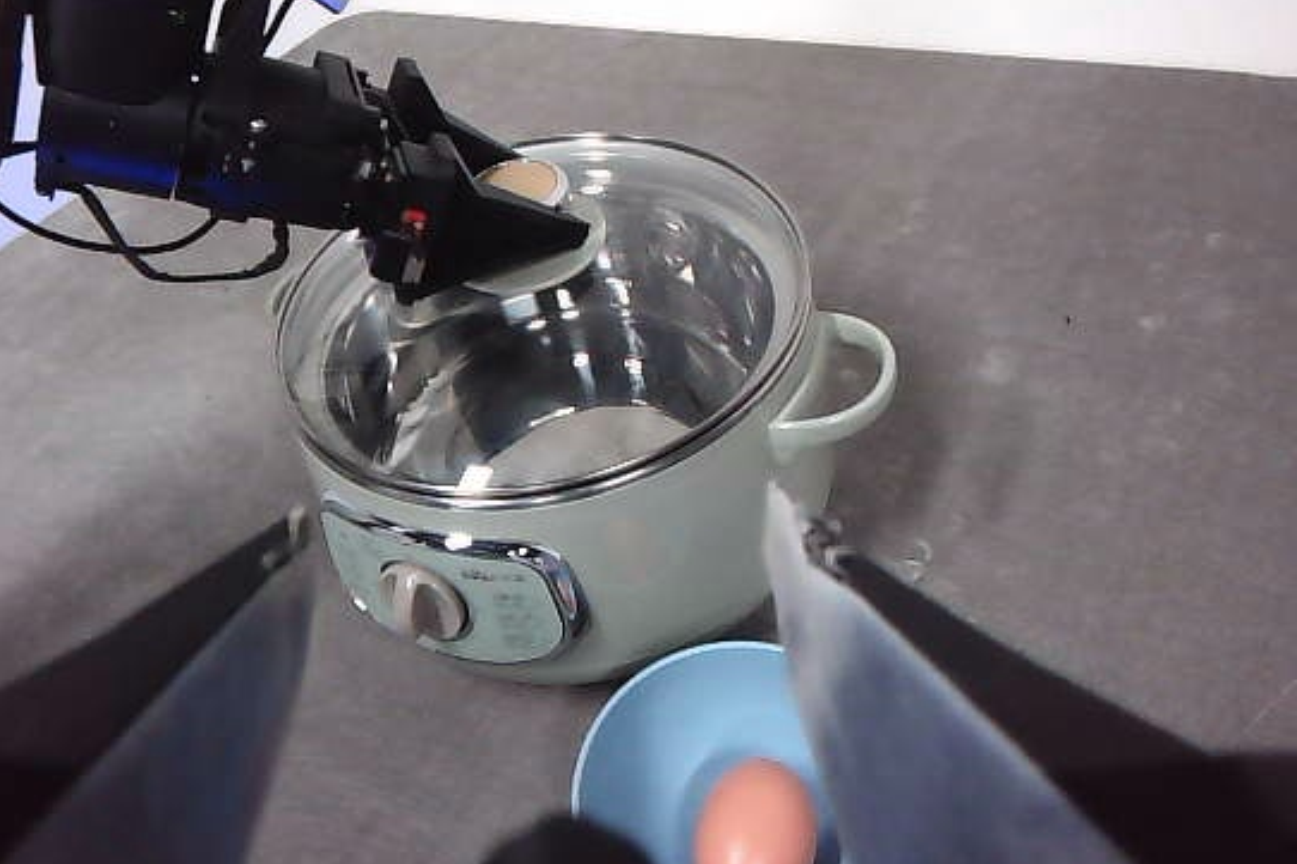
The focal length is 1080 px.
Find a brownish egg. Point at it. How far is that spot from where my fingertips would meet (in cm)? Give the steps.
Where the fingertips would meet: pixel (549, 540), depth: about 13.4 cm
Brownish egg: pixel (752, 829), depth: about 37.6 cm
Ahead = object depth - fingertip depth = 37.6 - 13.4 = 24.2 cm
Right of the fingertips: about 7.0 cm
Down from the fingertips: about 14.7 cm
Straight-line distance = sqrt(ahead^2 + right^2 + down^2) = sqrt(24.2^2 + 7.0^2 + 14.7^2) = 29.2 cm
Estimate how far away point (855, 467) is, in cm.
53.6
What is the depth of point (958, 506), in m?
0.51
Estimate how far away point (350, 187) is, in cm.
37.9
